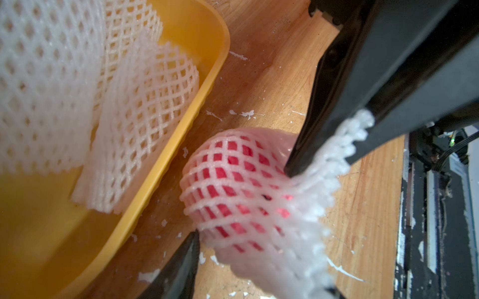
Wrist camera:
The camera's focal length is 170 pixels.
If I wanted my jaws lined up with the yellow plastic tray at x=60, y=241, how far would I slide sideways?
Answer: 13.5 cm to the left
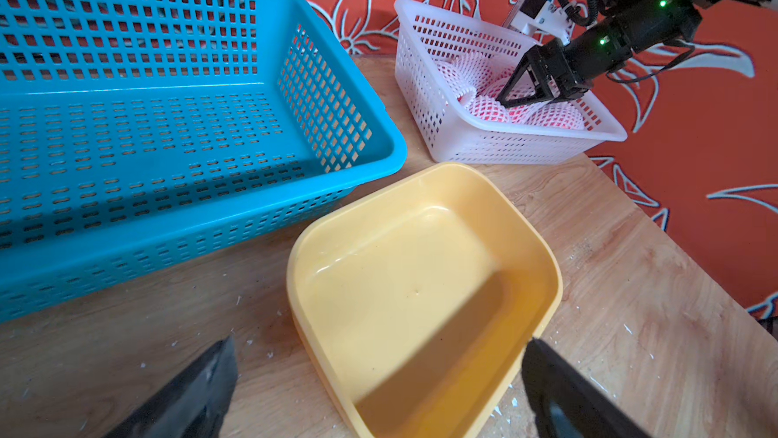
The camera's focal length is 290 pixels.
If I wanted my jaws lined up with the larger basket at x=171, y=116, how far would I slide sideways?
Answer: 21.2 cm to the left
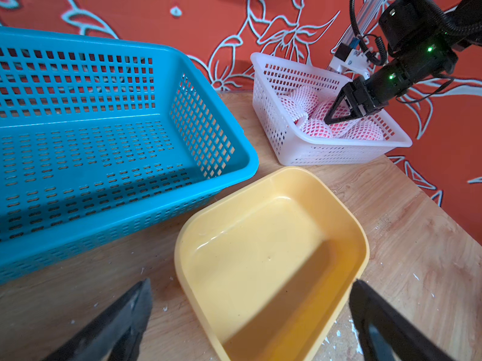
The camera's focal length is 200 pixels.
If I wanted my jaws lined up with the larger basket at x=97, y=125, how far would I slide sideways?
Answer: 23.7 cm to the left
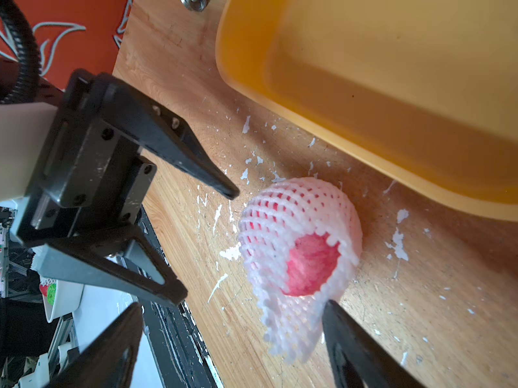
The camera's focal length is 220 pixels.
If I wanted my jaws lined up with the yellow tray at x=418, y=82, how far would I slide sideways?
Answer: 12.7 cm to the right
